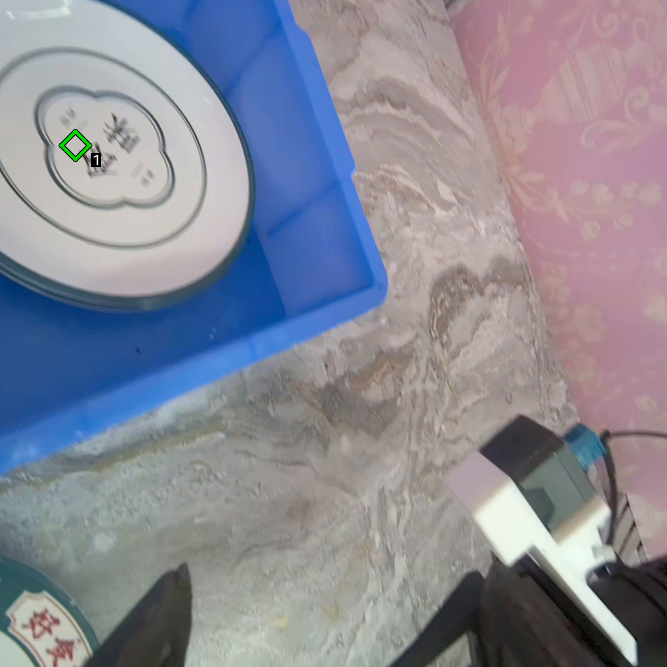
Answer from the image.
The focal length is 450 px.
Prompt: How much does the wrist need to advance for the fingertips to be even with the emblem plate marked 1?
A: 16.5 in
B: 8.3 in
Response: B

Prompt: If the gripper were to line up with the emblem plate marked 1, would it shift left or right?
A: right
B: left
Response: B

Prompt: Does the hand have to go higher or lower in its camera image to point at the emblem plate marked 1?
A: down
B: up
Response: B

